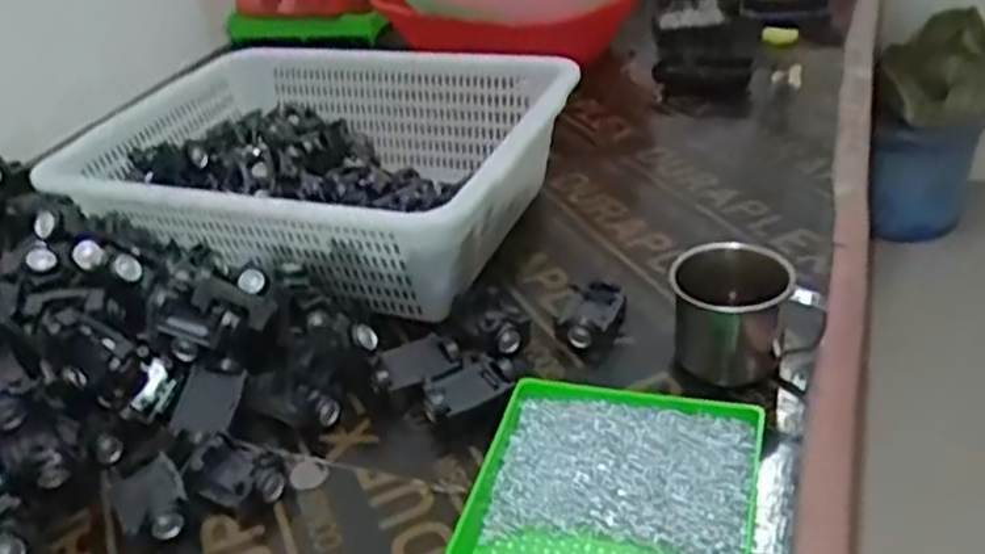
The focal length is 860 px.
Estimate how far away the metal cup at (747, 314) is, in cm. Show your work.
Endpoints: (674, 314), (826, 314)
True size ≈ 10.4 cm
Size in the image = 826 - 674 = 152 px
Depth = focal length · true size / size in the image = 860 · 10.4 / 152 = 58.8 cm
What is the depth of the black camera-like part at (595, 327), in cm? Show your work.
Endpoints: (613, 283), (574, 352)
True size ≈ 5.8 cm
Size in the image = √((613 - 574)² + (352 - 283)²) = 79 px
Depth = focal length · true size / size in the image = 860 · 5.8 / 79 = 63.1 cm
